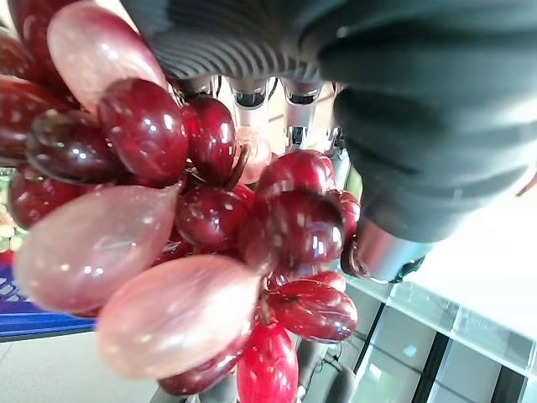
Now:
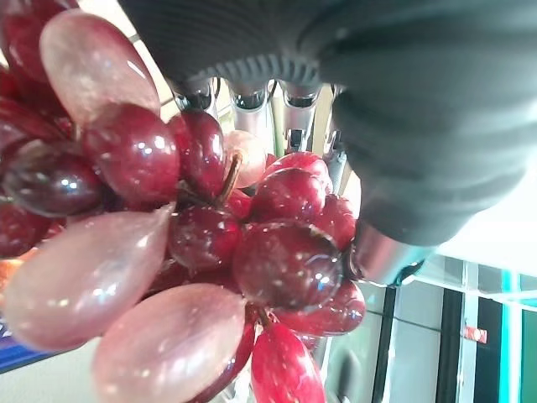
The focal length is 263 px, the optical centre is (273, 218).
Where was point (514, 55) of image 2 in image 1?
on the gripper
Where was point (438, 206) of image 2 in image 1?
on the gripper
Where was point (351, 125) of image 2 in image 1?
on the gripper
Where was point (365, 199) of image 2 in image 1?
on the gripper
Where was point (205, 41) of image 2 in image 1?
on the gripper
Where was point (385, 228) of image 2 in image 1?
on the gripper
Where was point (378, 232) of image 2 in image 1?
on the gripper
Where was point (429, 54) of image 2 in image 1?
on the gripper
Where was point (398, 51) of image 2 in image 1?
on the gripper
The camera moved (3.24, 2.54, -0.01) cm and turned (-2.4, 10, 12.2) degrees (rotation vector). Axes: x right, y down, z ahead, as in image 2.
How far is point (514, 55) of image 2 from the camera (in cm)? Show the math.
Match in image 1: it moves with the camera, so can't triangulate
Estimated depth ≈ 3.8 cm
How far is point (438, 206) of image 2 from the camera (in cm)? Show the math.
Match in image 1: it moves with the camera, so can't triangulate
Estimated depth ≈ 5.8 cm
